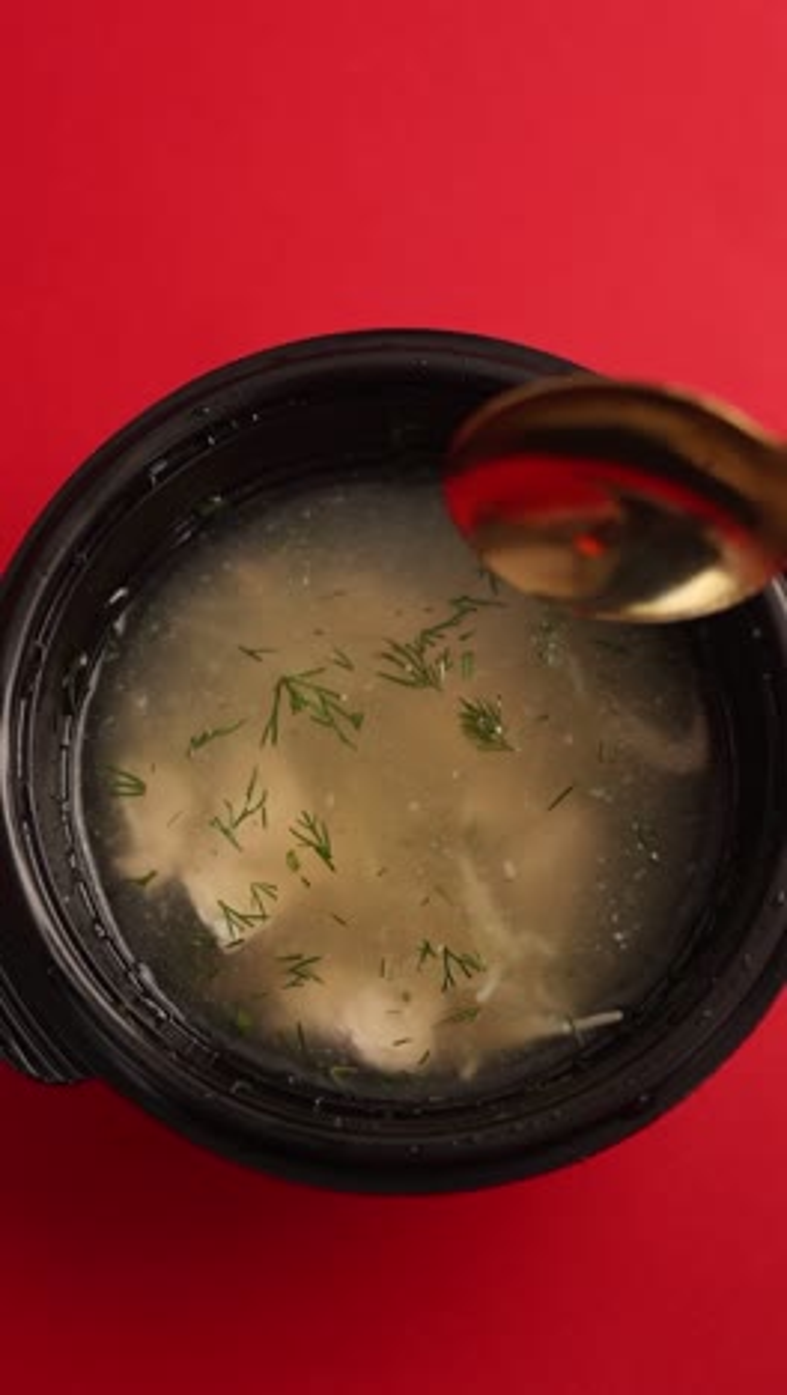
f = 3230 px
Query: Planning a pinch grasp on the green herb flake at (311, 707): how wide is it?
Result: 1.4 centimeters
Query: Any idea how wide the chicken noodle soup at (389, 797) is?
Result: 10.3 centimeters
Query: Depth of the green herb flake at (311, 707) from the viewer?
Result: 52.2 centimeters
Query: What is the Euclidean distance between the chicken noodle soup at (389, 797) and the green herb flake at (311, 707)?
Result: 1.9 centimeters
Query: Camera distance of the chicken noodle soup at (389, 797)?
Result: 52.0 centimeters
